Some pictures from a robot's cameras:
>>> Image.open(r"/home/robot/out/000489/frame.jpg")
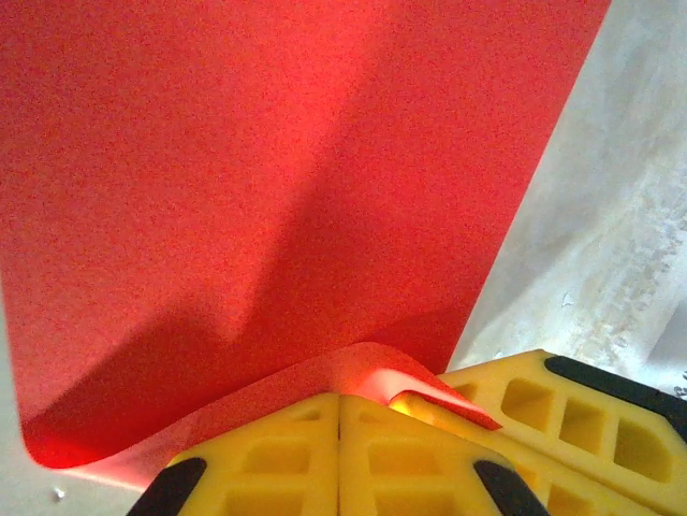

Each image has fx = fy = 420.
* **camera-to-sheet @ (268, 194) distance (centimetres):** 6.0
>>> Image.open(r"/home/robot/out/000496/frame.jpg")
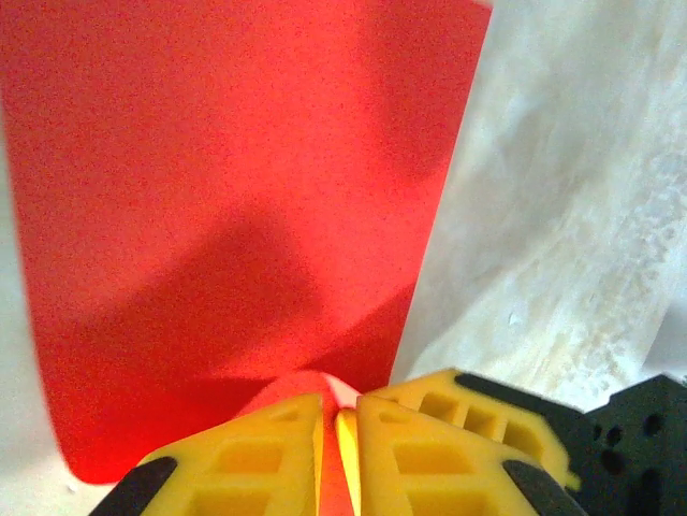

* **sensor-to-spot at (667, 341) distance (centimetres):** 56.8
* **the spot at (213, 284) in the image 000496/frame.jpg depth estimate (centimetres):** 9.2
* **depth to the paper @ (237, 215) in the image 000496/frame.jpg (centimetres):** 9.1
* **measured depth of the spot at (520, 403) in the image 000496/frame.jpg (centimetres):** 12.3
